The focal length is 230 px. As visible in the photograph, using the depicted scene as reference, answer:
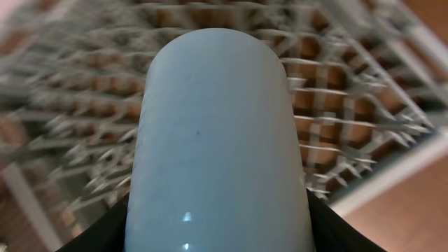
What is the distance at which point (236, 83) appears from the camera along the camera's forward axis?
0.252 ft

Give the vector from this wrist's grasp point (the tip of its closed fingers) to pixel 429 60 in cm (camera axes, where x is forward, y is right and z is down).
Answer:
(12.3, 20.1, -9.7)

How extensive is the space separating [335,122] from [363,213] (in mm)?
127

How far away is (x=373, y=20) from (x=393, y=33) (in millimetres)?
25

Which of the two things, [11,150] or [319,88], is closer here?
[319,88]

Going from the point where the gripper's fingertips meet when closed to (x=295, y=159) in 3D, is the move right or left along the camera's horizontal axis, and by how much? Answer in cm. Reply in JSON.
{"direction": "right", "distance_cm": 2.6}

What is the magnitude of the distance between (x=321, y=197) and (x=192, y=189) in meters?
0.29

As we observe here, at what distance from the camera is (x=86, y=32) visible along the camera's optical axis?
384 mm

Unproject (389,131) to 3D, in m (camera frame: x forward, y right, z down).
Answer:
(0.279, 0.208, 0.009)

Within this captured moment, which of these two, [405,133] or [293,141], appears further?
[405,133]

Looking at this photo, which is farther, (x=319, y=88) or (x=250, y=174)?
(x=319, y=88)

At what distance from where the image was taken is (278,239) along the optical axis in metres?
0.06

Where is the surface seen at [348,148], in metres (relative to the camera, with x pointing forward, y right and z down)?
(0.298, 0.167, 0.031)

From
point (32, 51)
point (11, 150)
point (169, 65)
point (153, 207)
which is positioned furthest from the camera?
point (32, 51)

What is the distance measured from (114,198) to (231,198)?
0.38 m

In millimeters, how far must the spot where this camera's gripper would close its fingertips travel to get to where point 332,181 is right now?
258

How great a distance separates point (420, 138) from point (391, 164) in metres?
0.04

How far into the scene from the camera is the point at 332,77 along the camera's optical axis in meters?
0.30

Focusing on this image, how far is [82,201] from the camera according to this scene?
366 mm

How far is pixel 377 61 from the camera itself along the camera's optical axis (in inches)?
10.81

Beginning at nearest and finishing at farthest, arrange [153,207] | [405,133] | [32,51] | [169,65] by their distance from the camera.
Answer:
1. [153,207]
2. [169,65]
3. [405,133]
4. [32,51]

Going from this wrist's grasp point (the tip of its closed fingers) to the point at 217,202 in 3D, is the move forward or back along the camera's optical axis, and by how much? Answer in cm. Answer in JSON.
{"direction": "back", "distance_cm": 3.4}

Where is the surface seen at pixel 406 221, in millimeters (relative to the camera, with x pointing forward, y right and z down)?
(290, 239, 124)

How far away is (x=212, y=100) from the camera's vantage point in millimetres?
73

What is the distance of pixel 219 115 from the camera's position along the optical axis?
0.232 feet

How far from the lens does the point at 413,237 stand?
0.949 feet
